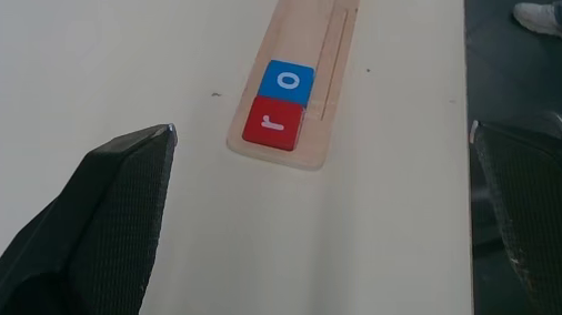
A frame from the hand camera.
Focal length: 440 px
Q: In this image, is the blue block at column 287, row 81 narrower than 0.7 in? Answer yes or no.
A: No.
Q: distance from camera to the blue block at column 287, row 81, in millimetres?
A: 293 mm, roughly.
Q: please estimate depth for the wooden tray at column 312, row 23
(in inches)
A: Looks like 13.2 in.
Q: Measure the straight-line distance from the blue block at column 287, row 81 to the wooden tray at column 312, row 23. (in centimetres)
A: roughly 6.5 cm
